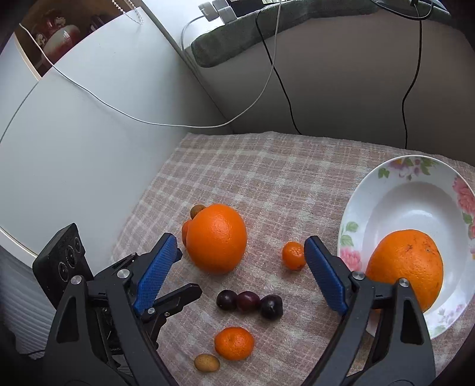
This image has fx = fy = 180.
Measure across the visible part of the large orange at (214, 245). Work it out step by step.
Actual span ≈ 7.3 cm
Edge pixels: (214, 203), (214, 273)
Apparent span = 273 - 203 = 70 px
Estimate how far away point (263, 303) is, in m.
0.141
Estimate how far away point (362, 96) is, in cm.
24.1
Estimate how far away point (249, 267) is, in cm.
18.9
